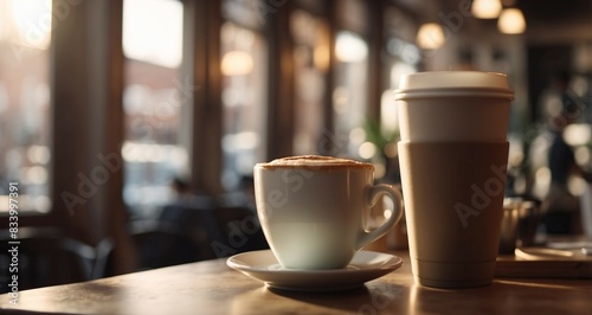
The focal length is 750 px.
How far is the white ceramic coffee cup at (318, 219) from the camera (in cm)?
103.9
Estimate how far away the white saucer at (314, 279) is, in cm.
100.1
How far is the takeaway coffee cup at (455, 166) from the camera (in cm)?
103.5
